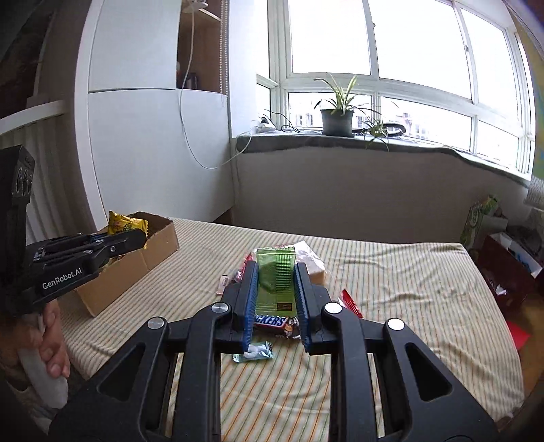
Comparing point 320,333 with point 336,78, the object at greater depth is point 336,78.
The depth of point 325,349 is 6 cm.
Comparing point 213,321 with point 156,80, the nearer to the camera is point 213,321.
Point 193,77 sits 73 cm from the camera.
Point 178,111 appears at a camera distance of 55 cm.
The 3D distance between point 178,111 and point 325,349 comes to 69 cm.
